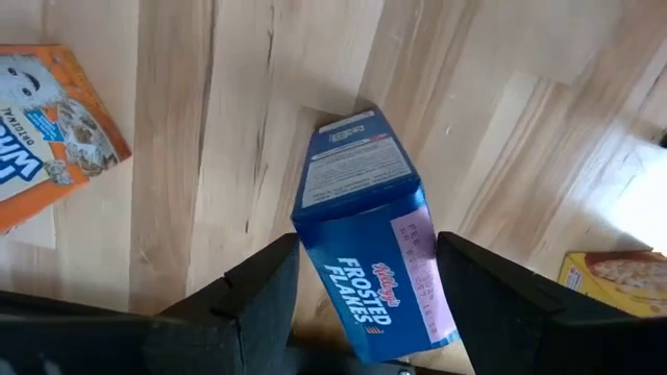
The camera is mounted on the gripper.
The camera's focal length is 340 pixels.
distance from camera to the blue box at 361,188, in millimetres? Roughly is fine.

Around 102 mm.

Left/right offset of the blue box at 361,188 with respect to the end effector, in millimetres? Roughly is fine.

Left: 4 mm.

